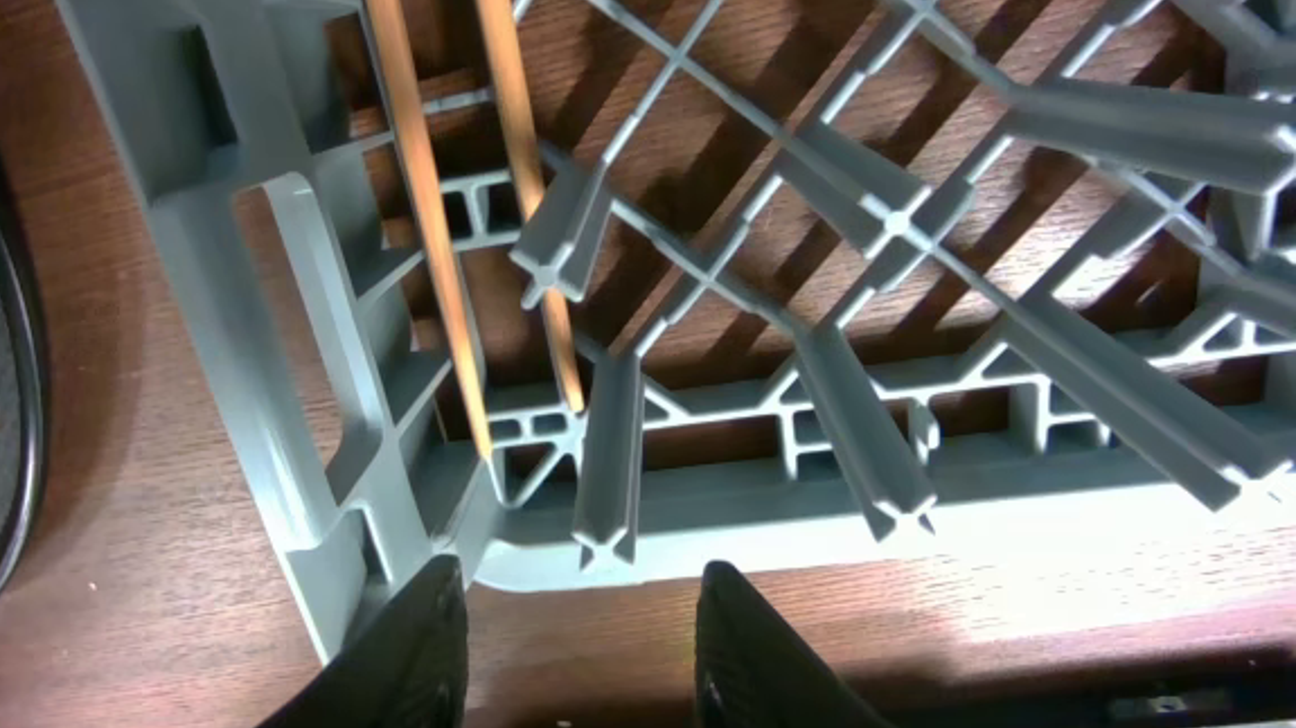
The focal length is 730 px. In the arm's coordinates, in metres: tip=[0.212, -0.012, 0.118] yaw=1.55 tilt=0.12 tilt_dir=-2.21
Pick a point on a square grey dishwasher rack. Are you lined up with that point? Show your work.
Square grey dishwasher rack: at (201, 46)
Where the gripper would land: (614, 294)
Gap right in the image ≈ -0.067 m
Gap up in the image ≈ 0.068 m
Image right, in the arm's axes = (cos(yaw), sin(yaw)) = (cos(1.55), sin(1.55)) = (0.021, 1.000)
Image up, in the arm's axes = (-sin(yaw), cos(yaw)) = (-1.000, 0.021)
Move = gap right × image right + gap up × image up = -0.067 × (0.021, 1.000) + 0.068 × (-1.000, 0.021) = (-0.069, -0.066) m
Goal = tip + move = (0.212, -0.012) + (-0.069, -0.066) = (0.143, -0.078) m
Distance to move = √((-0.069)² + (-0.066)²) = 0.095 m
Lined up (within 0.02 m)? 0.095 ≥ 0.02, so no
